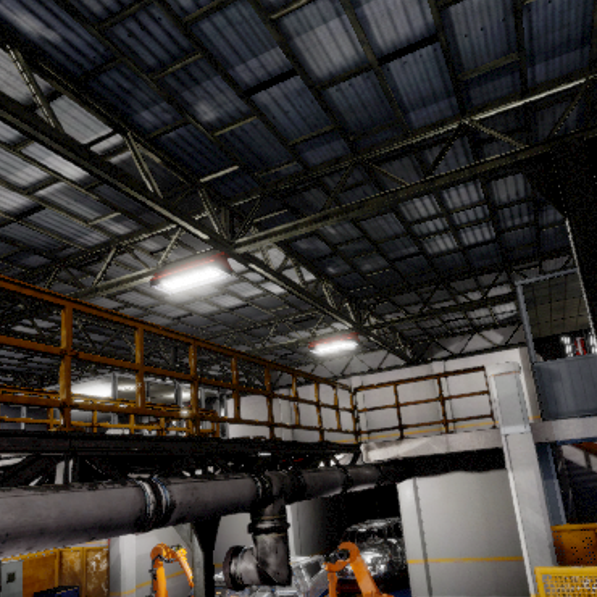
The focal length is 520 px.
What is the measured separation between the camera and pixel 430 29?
7.26 meters

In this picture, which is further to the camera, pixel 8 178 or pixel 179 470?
pixel 8 178

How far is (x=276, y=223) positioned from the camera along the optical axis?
11911mm

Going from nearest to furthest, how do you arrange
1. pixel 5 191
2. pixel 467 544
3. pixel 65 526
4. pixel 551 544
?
pixel 65 526, pixel 551 544, pixel 5 191, pixel 467 544

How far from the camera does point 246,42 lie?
23.6ft

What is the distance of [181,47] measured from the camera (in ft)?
23.5

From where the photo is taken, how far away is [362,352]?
24.7m

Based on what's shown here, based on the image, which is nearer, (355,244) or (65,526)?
(65,526)

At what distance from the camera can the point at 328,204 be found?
9.65m

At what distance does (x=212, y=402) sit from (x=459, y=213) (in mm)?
19149

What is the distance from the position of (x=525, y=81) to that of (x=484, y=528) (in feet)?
35.2

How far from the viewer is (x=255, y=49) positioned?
23.9ft

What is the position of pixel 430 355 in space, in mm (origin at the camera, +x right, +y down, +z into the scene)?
(6000, 2688, 23255)

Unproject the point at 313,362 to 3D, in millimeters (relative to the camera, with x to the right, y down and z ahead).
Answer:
(795, 3293, 25698)

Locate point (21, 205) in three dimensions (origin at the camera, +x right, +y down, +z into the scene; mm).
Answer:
(-5352, -1743, 10292)

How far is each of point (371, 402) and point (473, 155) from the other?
52.0ft

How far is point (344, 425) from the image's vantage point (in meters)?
24.2

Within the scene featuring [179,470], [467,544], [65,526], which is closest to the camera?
[65,526]

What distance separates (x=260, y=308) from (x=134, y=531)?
1277 centimetres

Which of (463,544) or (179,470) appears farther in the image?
(463,544)

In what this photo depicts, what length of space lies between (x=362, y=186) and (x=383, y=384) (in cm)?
443

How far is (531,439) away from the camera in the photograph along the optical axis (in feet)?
32.2

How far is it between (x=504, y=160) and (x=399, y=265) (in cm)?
670
